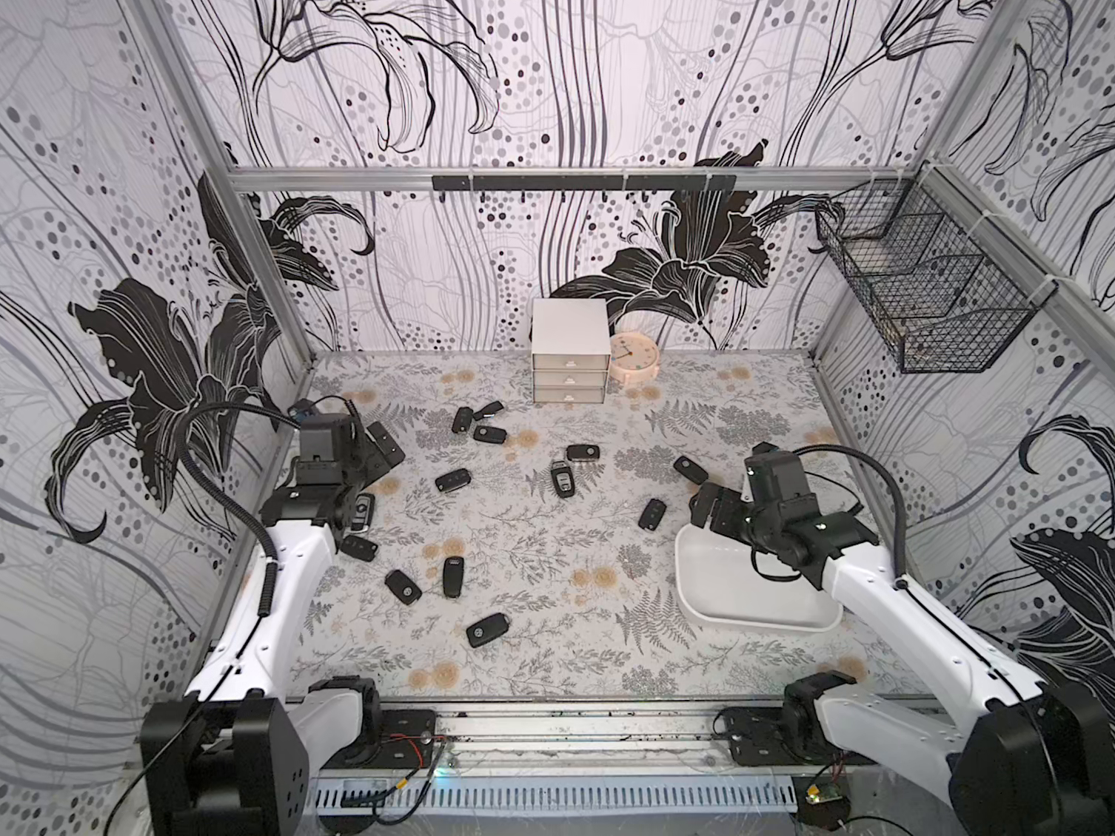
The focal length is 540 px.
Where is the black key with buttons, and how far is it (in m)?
(460, 477), 1.019 m
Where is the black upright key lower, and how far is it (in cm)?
(453, 566), 90.3 cm
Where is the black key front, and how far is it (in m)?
(483, 631), 0.835 m
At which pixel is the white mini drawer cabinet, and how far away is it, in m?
(571, 336), 1.069 m
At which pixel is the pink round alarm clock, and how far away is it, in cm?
(632, 354), 119.5 cm
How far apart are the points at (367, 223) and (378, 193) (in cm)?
7.0
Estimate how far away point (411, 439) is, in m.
1.086
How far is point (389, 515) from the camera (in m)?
0.980
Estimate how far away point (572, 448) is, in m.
1.075
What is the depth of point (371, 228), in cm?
103.4
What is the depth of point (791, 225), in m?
1.036
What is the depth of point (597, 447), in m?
1.059
